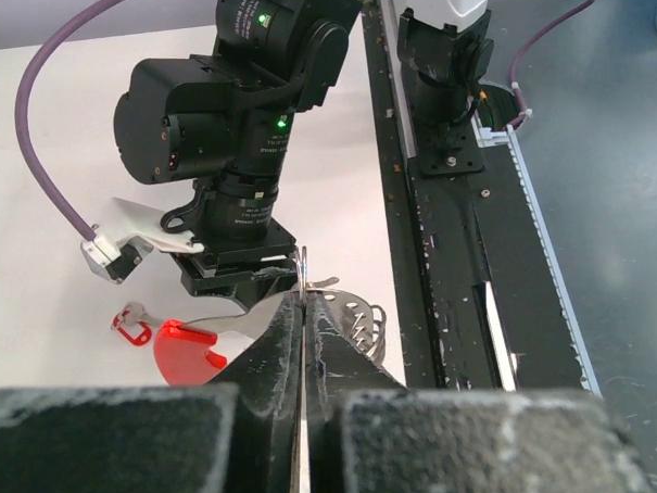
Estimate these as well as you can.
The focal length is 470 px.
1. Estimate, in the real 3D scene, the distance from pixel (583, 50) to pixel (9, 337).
Close to 78.2 centimetres.
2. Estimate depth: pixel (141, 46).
71.6 centimetres.
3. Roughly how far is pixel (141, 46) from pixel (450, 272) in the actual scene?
Roughly 58.8 centimetres.
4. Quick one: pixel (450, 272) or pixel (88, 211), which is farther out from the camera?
Pixel (88, 211) is more distant.
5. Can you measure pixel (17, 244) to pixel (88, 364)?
My estimate is 19.5 centimetres.
